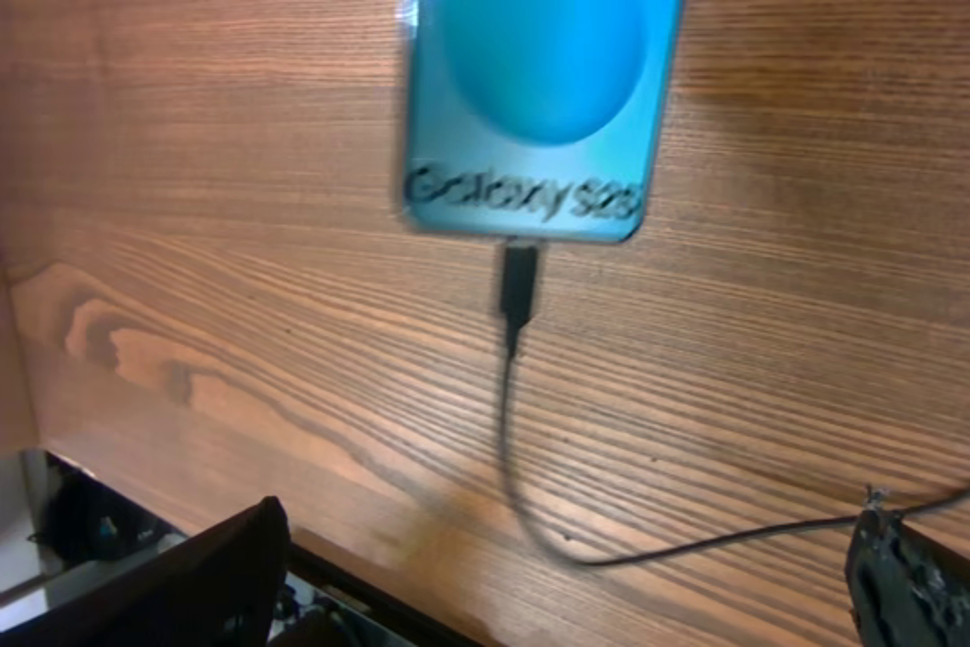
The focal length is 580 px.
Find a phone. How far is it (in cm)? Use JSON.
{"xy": [541, 72], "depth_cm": 14.1}
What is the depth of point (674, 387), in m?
0.286
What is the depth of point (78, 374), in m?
0.596
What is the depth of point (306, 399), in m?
0.425
